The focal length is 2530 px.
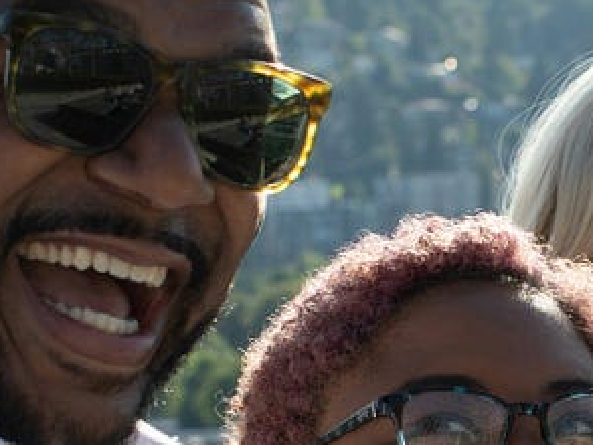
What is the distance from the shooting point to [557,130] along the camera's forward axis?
3.85 metres

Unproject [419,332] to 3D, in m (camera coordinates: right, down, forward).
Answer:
(0.14, 0.13, 2.97)

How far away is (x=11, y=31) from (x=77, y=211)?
0.18 meters

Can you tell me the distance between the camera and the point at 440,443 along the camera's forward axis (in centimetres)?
286

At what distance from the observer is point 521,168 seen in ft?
13.2

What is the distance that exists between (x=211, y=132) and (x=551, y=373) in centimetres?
61

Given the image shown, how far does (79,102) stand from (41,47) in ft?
0.21

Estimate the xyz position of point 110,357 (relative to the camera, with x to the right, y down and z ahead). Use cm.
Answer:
(-18, 13, 250)

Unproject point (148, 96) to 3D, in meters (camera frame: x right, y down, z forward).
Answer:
(-0.14, -0.12, 2.49)

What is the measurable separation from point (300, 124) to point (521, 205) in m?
1.36

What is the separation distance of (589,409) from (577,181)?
37.4 inches

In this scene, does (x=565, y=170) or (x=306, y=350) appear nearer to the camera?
(x=306, y=350)

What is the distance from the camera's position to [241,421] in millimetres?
3161

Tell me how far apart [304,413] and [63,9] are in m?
0.72

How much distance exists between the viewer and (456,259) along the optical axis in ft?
9.98

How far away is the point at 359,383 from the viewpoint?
2.97 metres

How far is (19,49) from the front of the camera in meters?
2.45

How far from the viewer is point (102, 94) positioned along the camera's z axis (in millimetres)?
2459

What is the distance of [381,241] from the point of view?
3.15 metres
